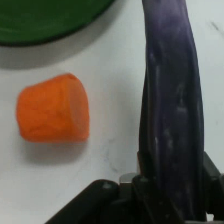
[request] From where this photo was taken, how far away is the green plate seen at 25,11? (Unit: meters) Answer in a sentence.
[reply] It's about 0.322 m away.
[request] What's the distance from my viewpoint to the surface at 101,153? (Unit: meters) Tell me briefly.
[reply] Roughly 0.299 m from the viewpoint.
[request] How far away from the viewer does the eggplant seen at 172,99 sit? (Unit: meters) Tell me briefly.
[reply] Estimated at 0.160 m.
